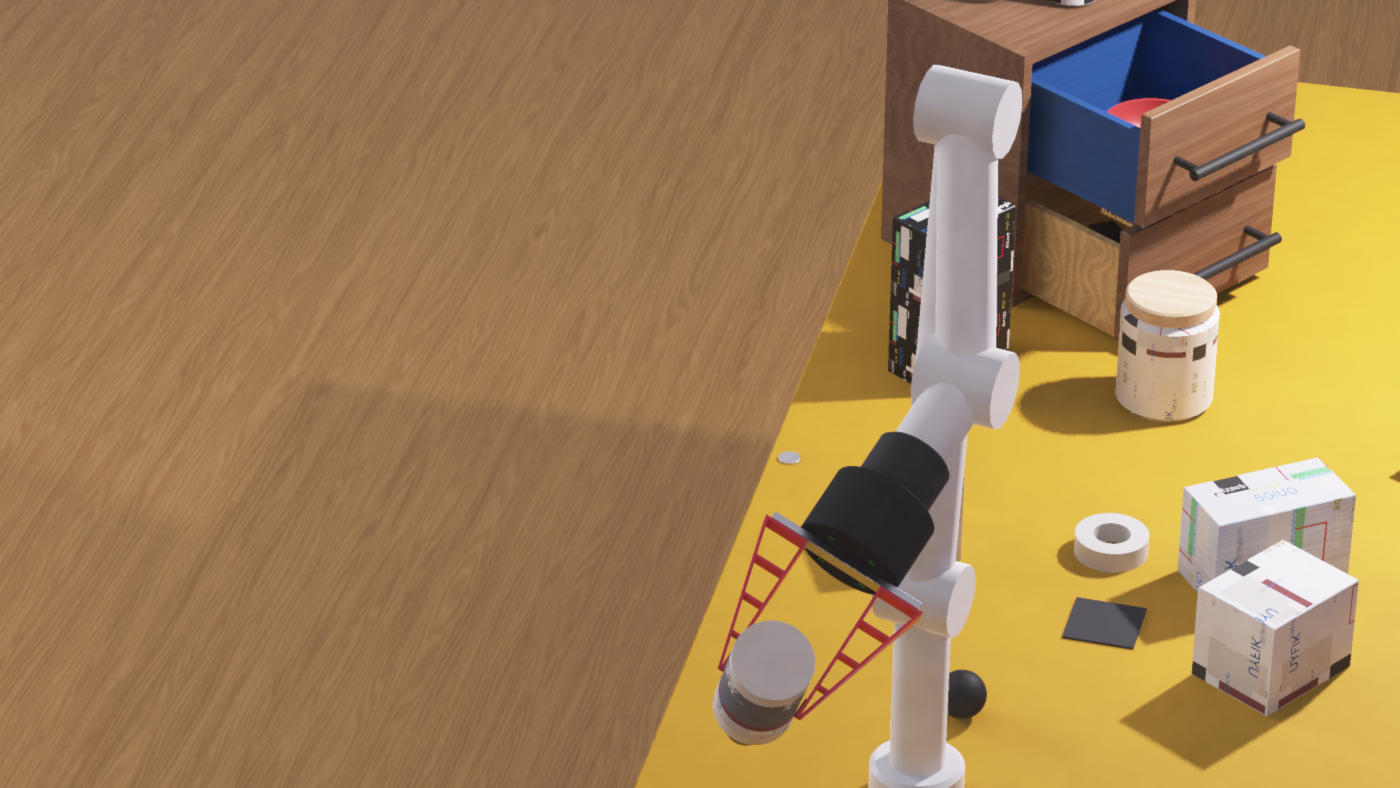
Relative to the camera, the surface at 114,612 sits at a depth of 16.7 ft.
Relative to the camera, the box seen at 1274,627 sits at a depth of 11.1 ft.
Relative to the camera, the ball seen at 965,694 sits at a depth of 11.2 ft.
